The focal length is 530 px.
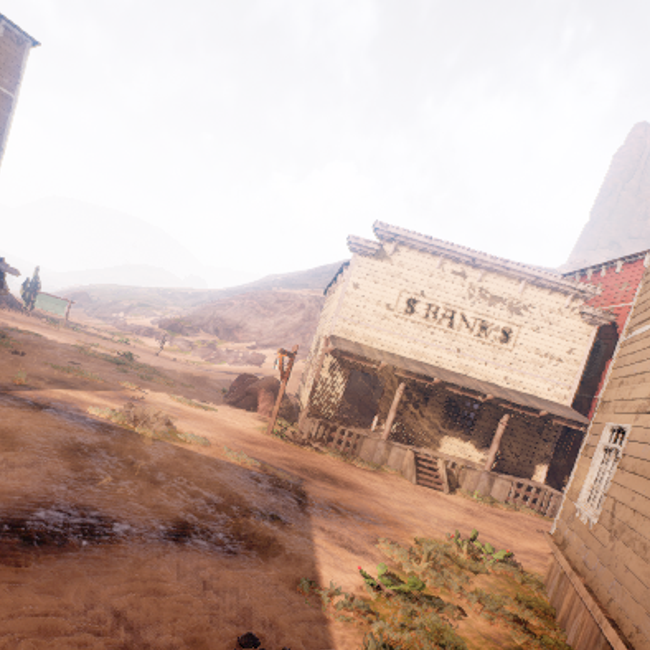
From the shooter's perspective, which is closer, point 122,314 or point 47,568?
point 47,568

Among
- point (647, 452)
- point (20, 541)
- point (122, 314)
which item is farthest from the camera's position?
point (122, 314)

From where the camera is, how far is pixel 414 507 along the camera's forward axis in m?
14.0

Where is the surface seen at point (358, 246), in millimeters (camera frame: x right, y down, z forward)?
(1207, -2895, 21616)

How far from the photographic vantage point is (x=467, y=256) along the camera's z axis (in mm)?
21965

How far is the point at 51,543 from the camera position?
551 cm

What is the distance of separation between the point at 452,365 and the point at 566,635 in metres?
14.4

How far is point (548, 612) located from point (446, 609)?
2.52 meters

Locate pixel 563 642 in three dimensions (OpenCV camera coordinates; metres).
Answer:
(3.37, 4.54, 7.35)

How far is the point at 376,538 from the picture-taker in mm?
9771

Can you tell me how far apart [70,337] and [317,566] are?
1184 inches

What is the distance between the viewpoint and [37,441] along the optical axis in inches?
351

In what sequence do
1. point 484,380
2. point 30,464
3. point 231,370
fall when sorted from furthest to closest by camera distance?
point 231,370, point 484,380, point 30,464

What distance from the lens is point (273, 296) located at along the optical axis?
62.1 m

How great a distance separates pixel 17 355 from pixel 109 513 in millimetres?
14219

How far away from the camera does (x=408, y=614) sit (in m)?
6.74

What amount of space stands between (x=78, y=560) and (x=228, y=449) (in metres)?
8.07

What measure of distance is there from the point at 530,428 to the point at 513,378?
2.12 meters

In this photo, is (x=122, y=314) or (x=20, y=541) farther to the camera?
(x=122, y=314)

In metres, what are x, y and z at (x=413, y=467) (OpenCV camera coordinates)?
(3.02, 5.05, 18.29)

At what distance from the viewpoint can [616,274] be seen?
25.4 meters

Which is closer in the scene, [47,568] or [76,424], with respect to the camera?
[47,568]

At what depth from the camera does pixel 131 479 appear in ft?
28.7
